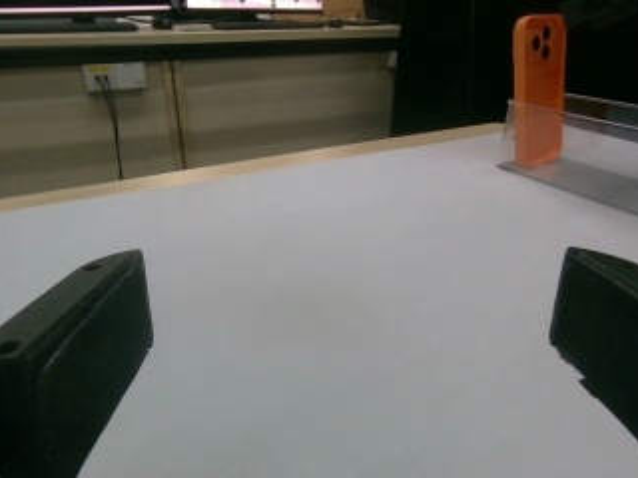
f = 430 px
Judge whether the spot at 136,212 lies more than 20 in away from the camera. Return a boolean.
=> False
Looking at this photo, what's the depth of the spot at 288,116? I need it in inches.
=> 65.7 in
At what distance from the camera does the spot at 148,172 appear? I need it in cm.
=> 146.5 cm
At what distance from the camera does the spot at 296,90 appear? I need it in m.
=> 1.637 m
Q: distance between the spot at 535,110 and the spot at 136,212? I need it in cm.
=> 39.5 cm
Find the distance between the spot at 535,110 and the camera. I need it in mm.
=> 437 mm
